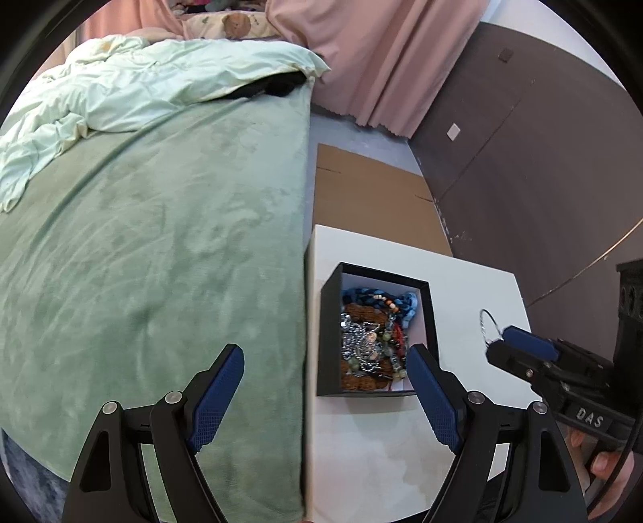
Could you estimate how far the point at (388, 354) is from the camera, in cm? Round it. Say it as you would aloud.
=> Twenty-three centimetres
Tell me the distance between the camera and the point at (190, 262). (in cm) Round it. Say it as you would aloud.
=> Twenty-four centimetres
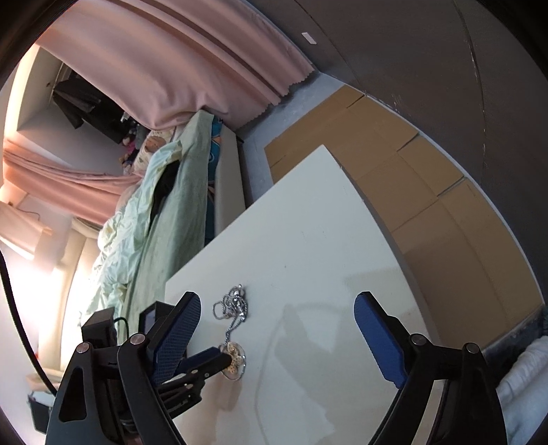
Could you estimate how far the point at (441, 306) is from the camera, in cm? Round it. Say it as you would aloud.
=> Forty centimetres
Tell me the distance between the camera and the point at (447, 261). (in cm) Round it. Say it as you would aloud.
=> Forty-three centimetres
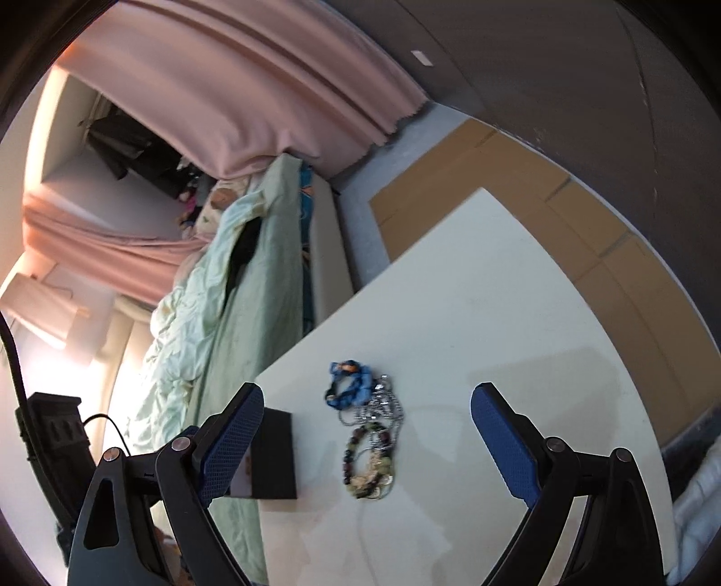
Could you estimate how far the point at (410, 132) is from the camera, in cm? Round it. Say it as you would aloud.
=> One hundred thirty-two centimetres
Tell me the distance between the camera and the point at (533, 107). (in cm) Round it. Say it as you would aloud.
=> Forty-nine centimetres
